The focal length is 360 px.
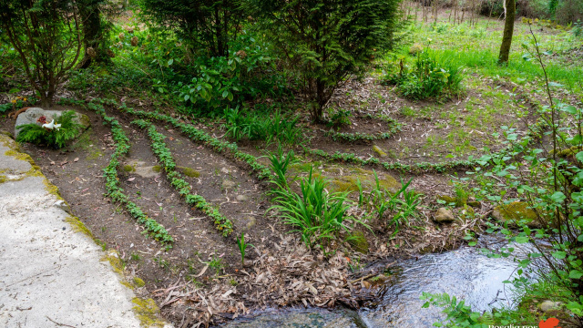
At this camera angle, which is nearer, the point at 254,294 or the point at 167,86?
the point at 254,294

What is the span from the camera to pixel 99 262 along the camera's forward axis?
2.92m

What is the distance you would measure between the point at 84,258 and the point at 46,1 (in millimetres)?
3829

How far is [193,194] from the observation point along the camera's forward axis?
4324mm

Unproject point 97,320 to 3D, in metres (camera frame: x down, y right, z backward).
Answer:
(1.05, -1.30, -2.43)

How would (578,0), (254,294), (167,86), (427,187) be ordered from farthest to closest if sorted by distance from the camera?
1. (578,0)
2. (167,86)
3. (427,187)
4. (254,294)

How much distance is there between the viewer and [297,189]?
4453mm

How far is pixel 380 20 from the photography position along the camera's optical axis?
5.05 metres

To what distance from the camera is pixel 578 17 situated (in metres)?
13.8

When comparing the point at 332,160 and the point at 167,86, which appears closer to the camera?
the point at 332,160

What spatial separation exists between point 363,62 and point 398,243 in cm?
269

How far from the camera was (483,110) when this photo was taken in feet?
22.6

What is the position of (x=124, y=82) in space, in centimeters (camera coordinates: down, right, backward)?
(-149, -306, -663)

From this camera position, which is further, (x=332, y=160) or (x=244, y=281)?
(x=332, y=160)

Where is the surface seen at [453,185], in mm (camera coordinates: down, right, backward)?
(289, 2183, -4898)

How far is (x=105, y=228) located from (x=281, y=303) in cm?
193

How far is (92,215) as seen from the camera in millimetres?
3793

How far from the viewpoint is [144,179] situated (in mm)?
4570

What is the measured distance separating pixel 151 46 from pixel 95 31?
0.99 meters

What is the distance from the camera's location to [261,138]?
5613mm

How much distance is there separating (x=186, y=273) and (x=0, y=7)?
14.5 feet

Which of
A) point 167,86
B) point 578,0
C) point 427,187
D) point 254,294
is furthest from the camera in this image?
point 578,0

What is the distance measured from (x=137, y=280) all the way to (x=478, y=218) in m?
3.79
